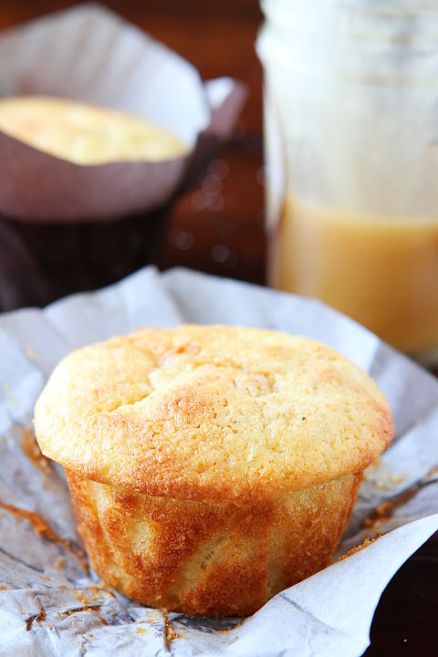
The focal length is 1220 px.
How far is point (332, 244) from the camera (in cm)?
37.7
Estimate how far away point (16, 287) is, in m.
0.384
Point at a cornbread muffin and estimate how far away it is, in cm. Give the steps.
Pixel: (210, 459)
Edge pixels: (48, 456), (385, 448)
Apparent size = √((385 − 48)² + (456 − 448)²) = 337 px
Real size ≈ 7.5 cm
Distance from the camera = focal length × real size ÷ apparent size = 1220 × 7.5 ÷ 337 = 27.2 cm
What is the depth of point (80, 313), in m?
0.351
